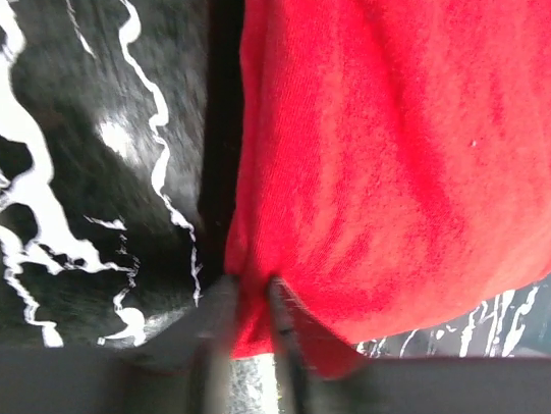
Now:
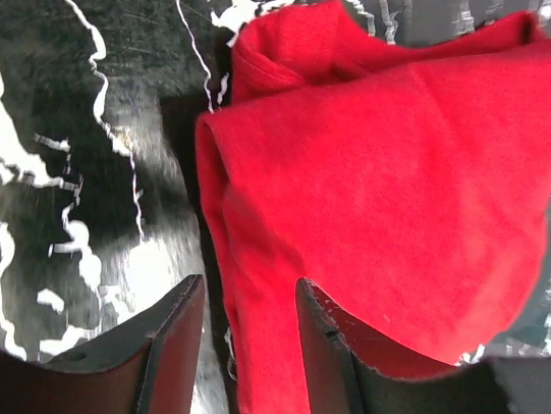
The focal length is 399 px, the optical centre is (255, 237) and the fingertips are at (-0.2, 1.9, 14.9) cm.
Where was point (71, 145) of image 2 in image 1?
[126, 223]
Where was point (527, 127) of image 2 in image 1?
out of view
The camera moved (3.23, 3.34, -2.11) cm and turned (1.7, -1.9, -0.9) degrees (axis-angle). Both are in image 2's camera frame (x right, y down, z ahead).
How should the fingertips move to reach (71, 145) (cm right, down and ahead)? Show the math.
In image 1: (126, 223)
Lens distortion: small
Corrected for the turn = (126, 223) rotated by (-1.7, 1.9, 0.9) degrees = (141, 233)
Parallax in y = 233 - 145 = 88 px
Pixels from centre = 233 - 237 = -4 px
Depth = (focal length · move down - pixels from centre · move ahead) / parallax = (399 · 3.34 - (-4) · (-2.11)) / 88 = (1332.66 - 8.44) / 88 = 1324.22 / 88 = 15.0 cm
Right of the camera = (x - centre x) · depth / focal length = (71 - 255) · 15.0 / 399 = -6.9 cm
Down from the camera = (y - centre y) · depth / focal length = (145 - 237) · 15.0 / 399 = -3.5 cm
Offset = (right, down, depth) - fingertips = (-6.9, -3.5, 15.0) - (-0.2, 1.9, 14.9) = (-6.7, -5.4, 0.1) cm
Would the fingertips close on that exact spot? no
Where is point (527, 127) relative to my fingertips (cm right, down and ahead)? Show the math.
In image 1: out of view, so can't triangulate
Depth ≈ 21.2 cm
Right of the camera ≈ 14.7 cm
Down from the camera ≈ -5.9 cm
Offset = (right, down, depth) - fingertips = (14.7, -5.9, 21.2) - (-0.2, 1.9, 14.9) = (14.9, -7.8, 6.3) cm
Would the fingertips close on that exact spot? no
